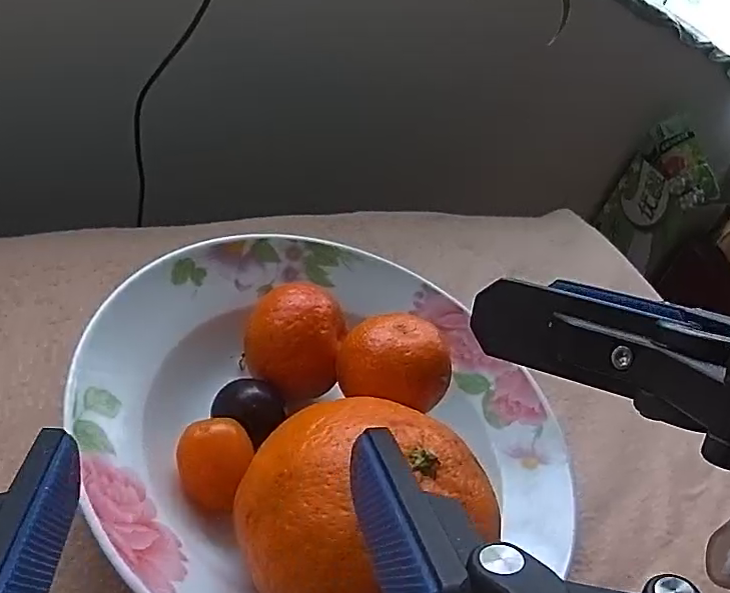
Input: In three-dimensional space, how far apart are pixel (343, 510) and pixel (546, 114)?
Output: 581mm.
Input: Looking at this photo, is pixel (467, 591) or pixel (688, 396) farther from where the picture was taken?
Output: Pixel (688, 396).
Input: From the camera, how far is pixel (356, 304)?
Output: 253mm.
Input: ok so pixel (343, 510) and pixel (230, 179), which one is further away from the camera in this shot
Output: Pixel (230, 179).
